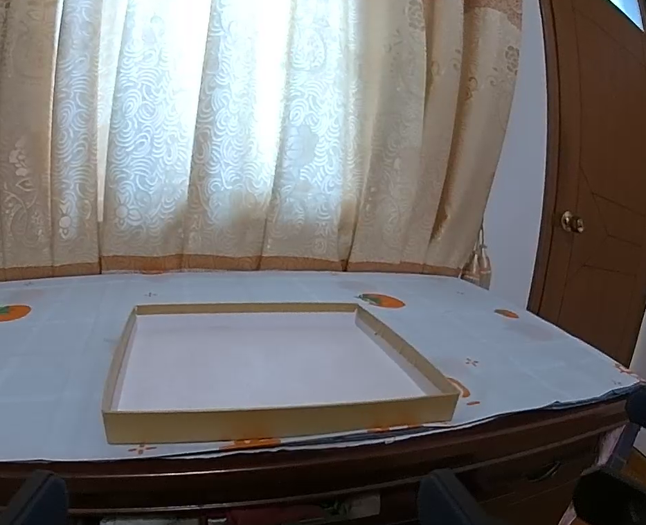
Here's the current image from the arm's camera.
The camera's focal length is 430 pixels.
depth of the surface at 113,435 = 265 mm
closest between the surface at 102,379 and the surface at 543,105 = the surface at 102,379
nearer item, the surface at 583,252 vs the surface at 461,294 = the surface at 461,294
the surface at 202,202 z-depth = 774 mm
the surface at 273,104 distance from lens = 777 mm
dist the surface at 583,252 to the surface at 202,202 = 1204 mm
